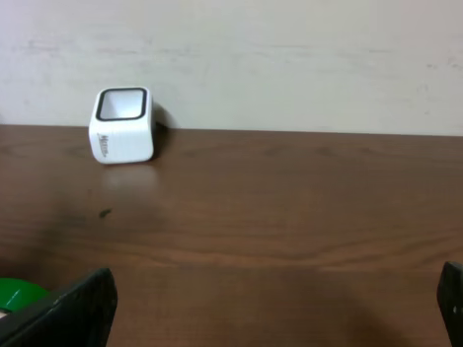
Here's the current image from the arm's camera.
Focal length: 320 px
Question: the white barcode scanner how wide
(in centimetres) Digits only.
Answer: 9.0

